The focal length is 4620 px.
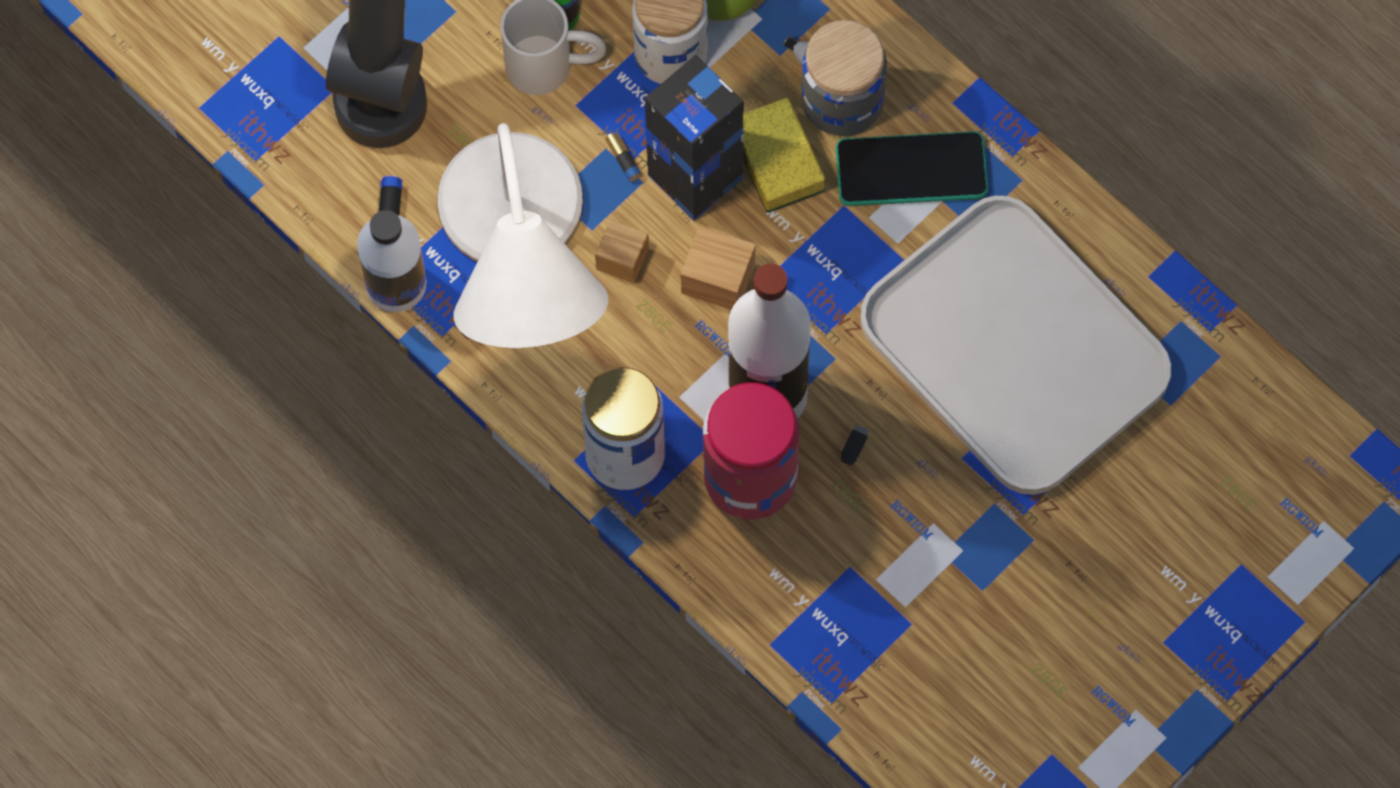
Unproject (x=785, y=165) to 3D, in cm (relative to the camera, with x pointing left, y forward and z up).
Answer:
(-8.3, 450.4, 22.3)

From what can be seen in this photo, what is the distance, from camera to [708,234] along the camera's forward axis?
4461 millimetres

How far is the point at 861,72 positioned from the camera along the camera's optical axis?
175.47 inches

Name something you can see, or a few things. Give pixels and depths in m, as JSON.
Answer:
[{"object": "jar", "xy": [623, 428], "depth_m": 4.291}, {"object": "box", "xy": [694, 137], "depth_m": 4.347}]

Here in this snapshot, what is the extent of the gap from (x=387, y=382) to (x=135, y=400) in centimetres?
28.8

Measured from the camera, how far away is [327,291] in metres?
5.310

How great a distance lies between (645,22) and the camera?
4461 millimetres

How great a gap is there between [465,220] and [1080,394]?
621mm

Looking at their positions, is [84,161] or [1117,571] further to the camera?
[84,161]

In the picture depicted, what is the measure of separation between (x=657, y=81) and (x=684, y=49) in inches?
3.13

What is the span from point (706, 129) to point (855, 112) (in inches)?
8.18

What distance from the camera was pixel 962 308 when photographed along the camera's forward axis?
4485 millimetres

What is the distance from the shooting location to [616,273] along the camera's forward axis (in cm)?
449.1

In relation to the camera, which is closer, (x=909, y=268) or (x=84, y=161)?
(x=909, y=268)

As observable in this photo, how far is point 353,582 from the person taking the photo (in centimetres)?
518.7

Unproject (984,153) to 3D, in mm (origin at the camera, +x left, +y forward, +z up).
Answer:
(-279, 4537, 236)

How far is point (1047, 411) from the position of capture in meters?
4.447
